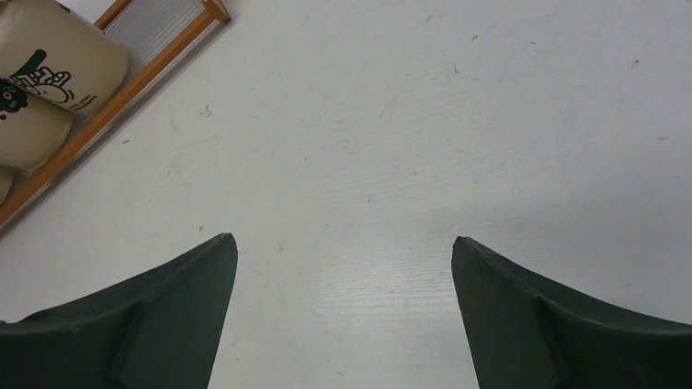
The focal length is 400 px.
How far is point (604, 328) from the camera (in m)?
0.06
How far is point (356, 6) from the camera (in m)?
0.36
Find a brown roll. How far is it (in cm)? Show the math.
Pixel: (37, 48)
Edges: (27, 91), (69, 14)
Apparent size = √((69 − 27)² + (91 − 14)²) = 88 px
Actual size ≈ 9.3 cm
Depth = focal length × actual size ÷ apparent size = 400 × 9.3 ÷ 88 = 42.3 cm
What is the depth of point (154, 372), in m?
0.09
